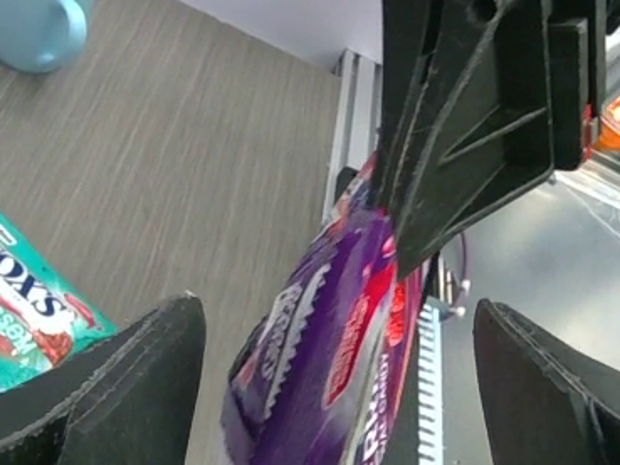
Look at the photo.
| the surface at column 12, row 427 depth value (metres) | 0.077 |
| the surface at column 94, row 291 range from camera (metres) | 0.473 |
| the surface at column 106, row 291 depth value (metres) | 0.477 |
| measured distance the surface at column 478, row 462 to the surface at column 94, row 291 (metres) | 0.326 |
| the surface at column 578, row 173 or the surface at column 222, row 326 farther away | surface at column 578, row 173 |
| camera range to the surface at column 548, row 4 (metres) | 0.196 |
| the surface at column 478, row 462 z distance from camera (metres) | 0.526 |
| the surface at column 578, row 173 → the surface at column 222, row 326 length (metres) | 0.597 |
